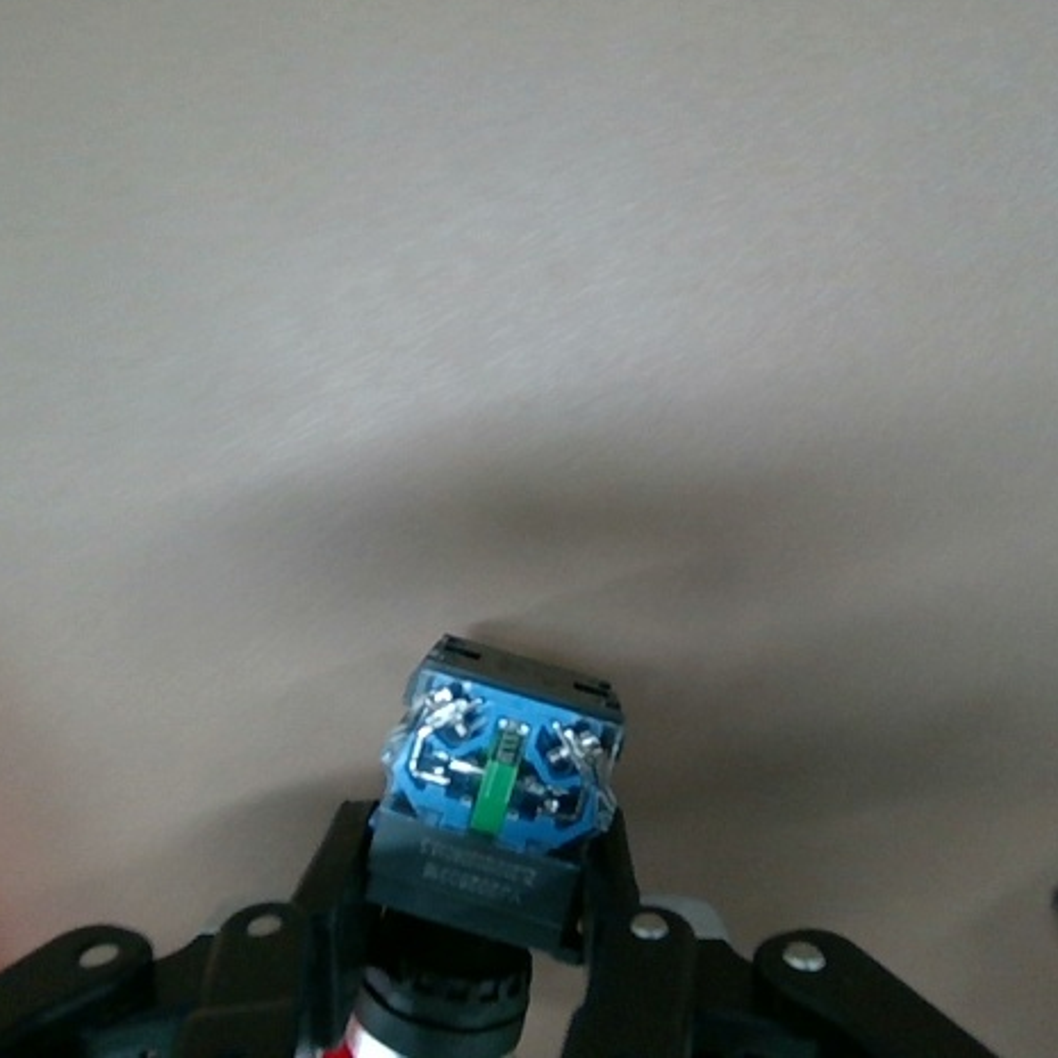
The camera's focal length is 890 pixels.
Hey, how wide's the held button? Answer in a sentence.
The estimated width of the held button is 0.038 m.
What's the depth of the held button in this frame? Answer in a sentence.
As far as I can tell, the held button is 0.141 m from the camera.
